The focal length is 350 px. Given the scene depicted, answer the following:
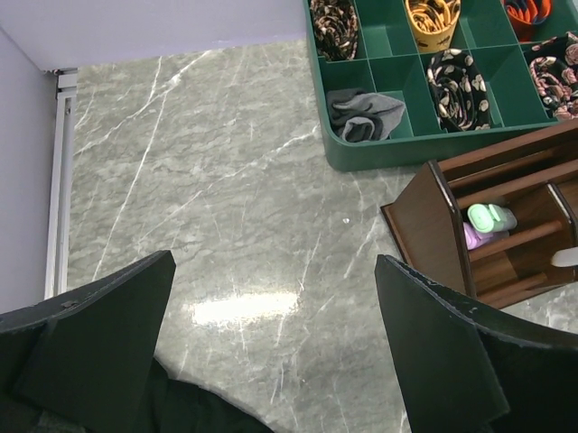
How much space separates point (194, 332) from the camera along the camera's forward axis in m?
0.38

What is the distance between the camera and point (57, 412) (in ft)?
0.25

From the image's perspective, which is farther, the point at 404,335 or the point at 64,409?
the point at 404,335

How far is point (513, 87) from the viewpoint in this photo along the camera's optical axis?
421 millimetres

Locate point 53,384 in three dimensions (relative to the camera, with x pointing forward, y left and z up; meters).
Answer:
(0.074, 0.050, -0.035)

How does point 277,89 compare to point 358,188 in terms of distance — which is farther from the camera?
point 277,89

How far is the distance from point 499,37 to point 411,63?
0.411 ft

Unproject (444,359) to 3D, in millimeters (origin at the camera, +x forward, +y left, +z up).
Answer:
(83, -37, -33)

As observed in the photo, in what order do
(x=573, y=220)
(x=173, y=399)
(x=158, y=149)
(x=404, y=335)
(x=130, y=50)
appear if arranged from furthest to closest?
(x=130, y=50) → (x=158, y=149) → (x=173, y=399) → (x=573, y=220) → (x=404, y=335)

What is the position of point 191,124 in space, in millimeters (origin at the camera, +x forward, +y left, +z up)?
(454, 123, 121)

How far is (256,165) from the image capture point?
0.44 metres

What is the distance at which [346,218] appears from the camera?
0.41 metres

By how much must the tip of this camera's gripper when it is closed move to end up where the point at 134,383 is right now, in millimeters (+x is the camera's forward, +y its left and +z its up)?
(-37, 43, -35)

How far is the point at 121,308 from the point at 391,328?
3.52 inches

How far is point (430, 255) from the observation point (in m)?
0.33

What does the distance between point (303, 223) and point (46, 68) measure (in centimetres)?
43.0

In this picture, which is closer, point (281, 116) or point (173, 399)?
point (173, 399)

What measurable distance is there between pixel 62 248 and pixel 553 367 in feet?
1.54

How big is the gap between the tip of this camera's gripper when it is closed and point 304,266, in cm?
25.3

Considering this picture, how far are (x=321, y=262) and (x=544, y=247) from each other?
215mm

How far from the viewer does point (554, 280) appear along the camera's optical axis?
326 mm

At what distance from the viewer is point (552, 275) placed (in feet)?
1.07

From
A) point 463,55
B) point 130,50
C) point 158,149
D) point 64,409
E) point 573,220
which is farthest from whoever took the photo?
point 130,50

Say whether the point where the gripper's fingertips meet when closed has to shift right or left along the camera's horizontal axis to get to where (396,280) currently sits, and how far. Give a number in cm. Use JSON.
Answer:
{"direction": "right", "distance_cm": 4.3}

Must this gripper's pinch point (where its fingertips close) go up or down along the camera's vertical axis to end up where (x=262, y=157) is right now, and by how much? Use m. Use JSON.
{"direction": "up", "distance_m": 0.094}

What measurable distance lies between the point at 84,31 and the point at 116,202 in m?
0.23

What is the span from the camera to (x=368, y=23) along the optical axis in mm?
486
